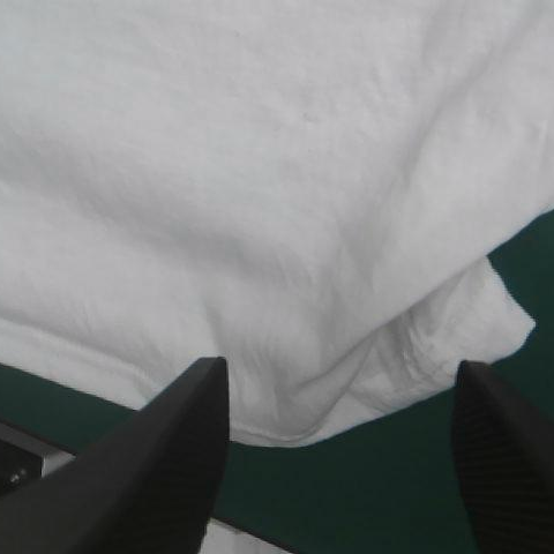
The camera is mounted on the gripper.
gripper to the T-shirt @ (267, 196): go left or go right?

Left

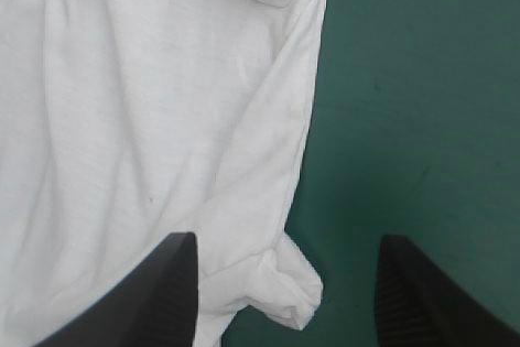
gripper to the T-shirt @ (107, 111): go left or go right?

Left

